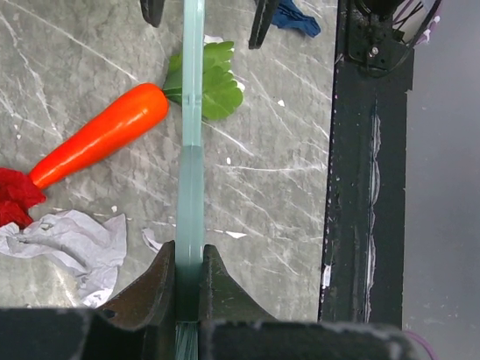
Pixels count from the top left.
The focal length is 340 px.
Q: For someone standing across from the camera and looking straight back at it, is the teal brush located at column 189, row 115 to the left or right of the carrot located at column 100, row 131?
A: Left.
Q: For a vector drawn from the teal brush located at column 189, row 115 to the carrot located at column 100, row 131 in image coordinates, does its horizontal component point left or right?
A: Left.
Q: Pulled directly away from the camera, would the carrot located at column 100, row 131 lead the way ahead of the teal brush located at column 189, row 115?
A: Yes.
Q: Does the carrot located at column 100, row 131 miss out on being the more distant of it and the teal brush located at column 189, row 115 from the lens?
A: No.
